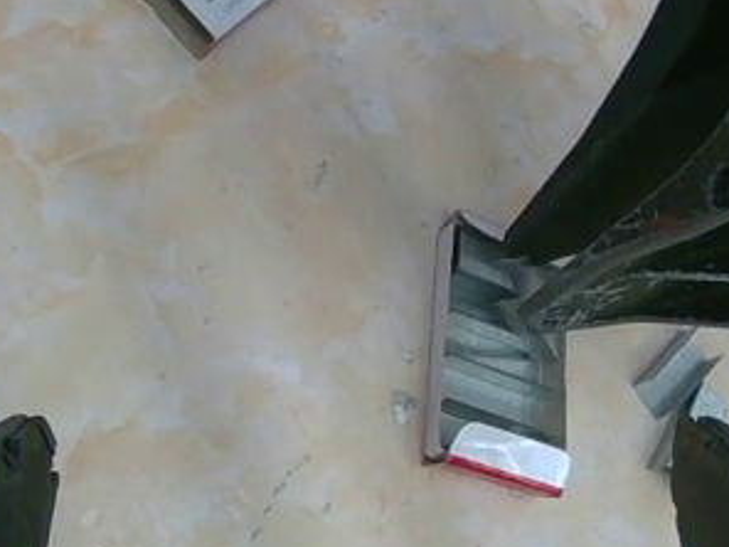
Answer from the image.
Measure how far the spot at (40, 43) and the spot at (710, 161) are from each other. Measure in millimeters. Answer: 152 mm.
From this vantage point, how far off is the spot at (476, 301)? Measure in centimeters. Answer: 28.4 cm.
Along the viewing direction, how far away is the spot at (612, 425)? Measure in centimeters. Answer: 30.7 cm.
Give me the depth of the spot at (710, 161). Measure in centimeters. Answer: 20.9 cm.
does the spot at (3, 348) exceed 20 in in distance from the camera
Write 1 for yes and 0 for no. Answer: 0
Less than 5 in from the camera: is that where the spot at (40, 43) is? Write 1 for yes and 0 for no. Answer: 0
